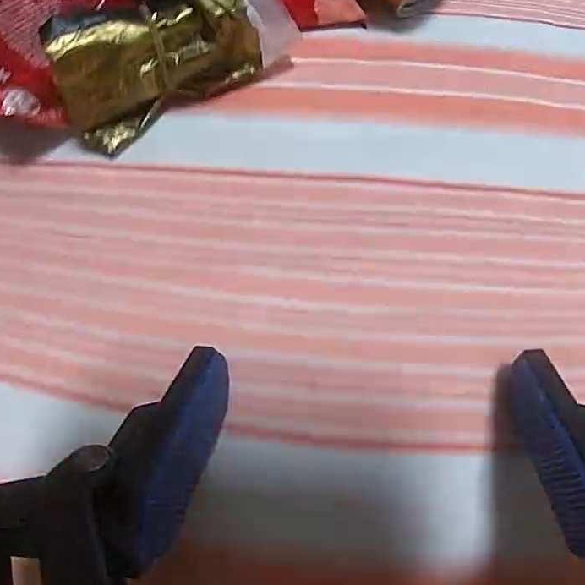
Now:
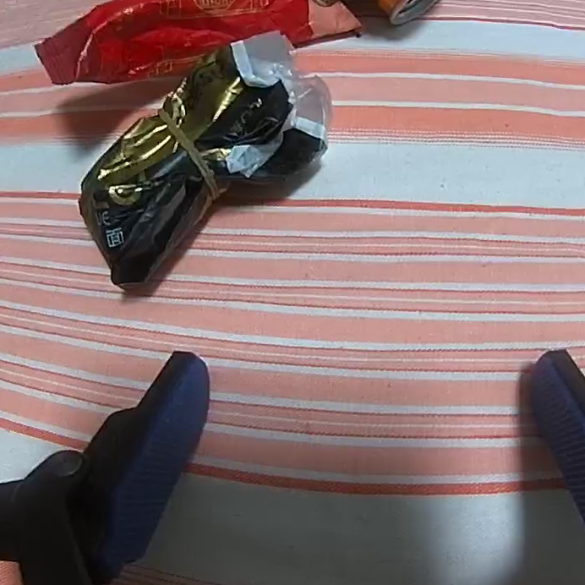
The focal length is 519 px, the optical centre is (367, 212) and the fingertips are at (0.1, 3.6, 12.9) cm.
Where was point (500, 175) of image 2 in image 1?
[497, 159]
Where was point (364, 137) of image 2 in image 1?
[365, 120]
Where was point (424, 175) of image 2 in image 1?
[420, 156]
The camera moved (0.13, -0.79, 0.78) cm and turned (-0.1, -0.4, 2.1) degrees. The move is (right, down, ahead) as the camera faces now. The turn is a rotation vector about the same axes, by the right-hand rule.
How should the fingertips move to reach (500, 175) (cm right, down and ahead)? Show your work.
Match in image 1: (497, 159)
Lens distortion: small
Without the rotation = (497, 159) rotated by (0.1, 0.4, -2.1) degrees = (499, 153)
Shift in y = 153 − 175 = -22 px
Pixels from centre = 153 − 212 = -59 px
Depth = (focal length × move down − pixels from centre × move ahead) ÷ shift = (519 × (-0.79) − (-59) × 0.78) ÷ (-22) = (-410.01 − (-46.02)) ÷ (-22) = -363.99 ÷ (-22) = 16.5 cm
Right of the camera ≈ 4.4 cm
Down from the camera ≈ -1.2 cm
Offset = (right, down, depth) − fingertips = (4.4, -1.2, 16.5) − (0.1, 3.6, 12.9) = (4.3, -4.8, 3.6) cm
Between the fingers? no
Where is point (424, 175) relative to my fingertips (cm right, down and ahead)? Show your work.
Match in image 1: (420, 156)
Lens distortion: small
Without the rotation = (420, 156) rotated by (0.1, 0.4, -2.1) degrees = (422, 153)
Shift in y = 153 − 175 = -22 px
Pixels from centre = 153 − 212 = -59 px
Depth = (focal length × move down − pixels from centre × move ahead) ÷ shift = (519 × (-0.79) − (-59) × 0.78) ÷ (-22) = (-410.01 − (-46.02)) ÷ (-22) = -363.99 ÷ (-22) = 16.5 cm
Right of the camera = (x − centre x) × depth ÷ focal length = (424 − 367) × 16.5 ÷ 519 = 1.8 cm
Down from the camera = (y − centre y) × depth ÷ focal length = (175 − 212) × 16.5 ÷ 519 = -1.2 cm
Offset = (right, down, depth) − fingertips = (1.8, -1.2, 16.5) − (0.1, 3.6, 12.9) = (1.7, -4.8, 3.6) cm
Between the fingers? no
